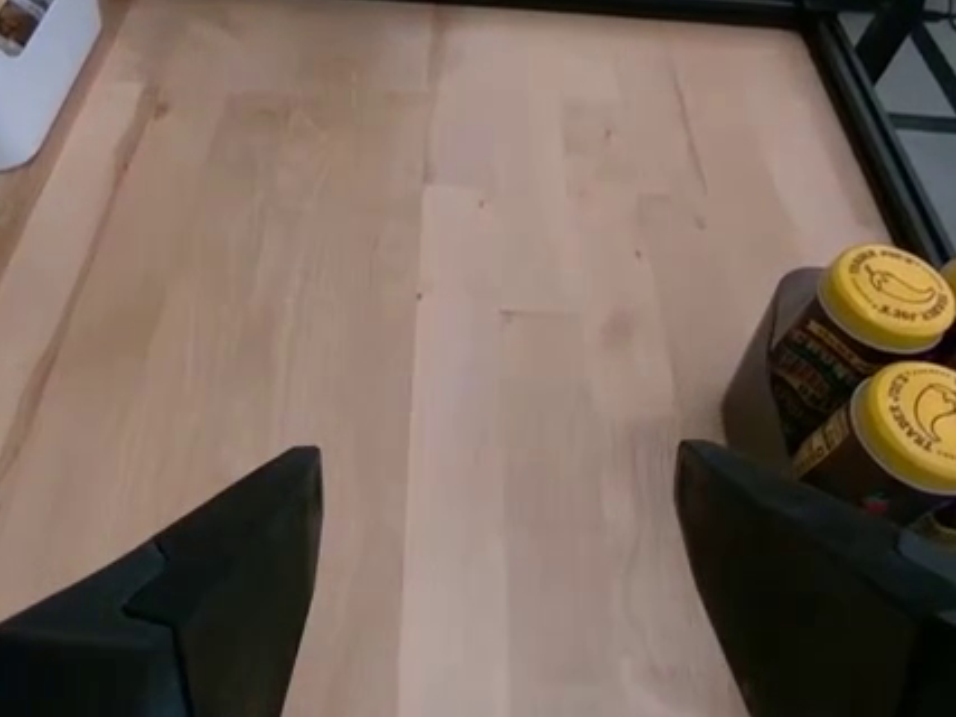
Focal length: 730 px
A card covers exactly one half of the image, right or left. Which half must it be if the yellow-lidded jar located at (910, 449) is hidden?
A) right
B) left
A
To push the yellow-lidded jar away from the gripper, which side of it should your hand go on, right or left, as seen from the camera?
A) left
B) right
A
